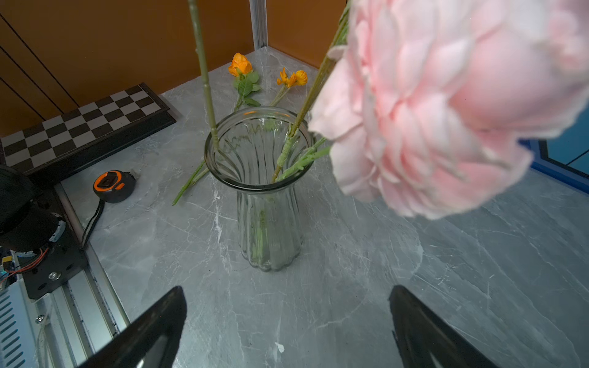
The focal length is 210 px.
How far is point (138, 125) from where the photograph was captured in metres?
0.475

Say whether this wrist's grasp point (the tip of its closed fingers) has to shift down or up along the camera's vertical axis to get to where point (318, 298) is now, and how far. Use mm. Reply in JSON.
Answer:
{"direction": "down", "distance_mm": 117}

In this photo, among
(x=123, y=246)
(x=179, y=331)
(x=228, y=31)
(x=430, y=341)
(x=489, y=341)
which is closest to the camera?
(x=430, y=341)

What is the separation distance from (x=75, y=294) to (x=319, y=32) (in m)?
0.811

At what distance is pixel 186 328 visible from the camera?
28.3cm

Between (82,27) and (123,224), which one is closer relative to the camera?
(123,224)

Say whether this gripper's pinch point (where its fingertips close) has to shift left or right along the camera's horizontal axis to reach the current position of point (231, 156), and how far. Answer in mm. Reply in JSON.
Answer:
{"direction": "left", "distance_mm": 54}

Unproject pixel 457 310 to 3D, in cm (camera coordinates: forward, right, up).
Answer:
(29.8, 24.6, -18.0)

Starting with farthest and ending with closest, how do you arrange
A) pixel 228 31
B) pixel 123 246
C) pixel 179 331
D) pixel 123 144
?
pixel 228 31, pixel 123 144, pixel 123 246, pixel 179 331

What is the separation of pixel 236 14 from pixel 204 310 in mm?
832

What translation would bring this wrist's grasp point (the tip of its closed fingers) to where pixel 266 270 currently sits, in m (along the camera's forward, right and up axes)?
(0.224, -0.032, -0.084)

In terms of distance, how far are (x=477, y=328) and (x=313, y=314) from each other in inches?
8.89

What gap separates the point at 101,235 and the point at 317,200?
38.7 cm

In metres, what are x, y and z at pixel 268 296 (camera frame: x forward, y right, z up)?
(0.306, -0.028, -0.164)

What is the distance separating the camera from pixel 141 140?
491 millimetres

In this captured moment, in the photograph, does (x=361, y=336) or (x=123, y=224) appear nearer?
(x=361, y=336)

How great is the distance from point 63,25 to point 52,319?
0.551m

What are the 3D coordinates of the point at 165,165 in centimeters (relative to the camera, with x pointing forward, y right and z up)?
(44.7, -26.2, 2.4)

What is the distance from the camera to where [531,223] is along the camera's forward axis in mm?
379

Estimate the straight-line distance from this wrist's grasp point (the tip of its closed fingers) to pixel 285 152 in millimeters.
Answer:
139

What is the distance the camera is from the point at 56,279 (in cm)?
30.9

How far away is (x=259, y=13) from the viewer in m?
0.760

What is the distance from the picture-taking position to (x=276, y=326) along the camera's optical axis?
285mm

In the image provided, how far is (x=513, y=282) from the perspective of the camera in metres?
0.321

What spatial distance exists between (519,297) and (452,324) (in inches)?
4.82

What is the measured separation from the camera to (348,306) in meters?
0.299

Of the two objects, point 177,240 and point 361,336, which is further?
point 177,240
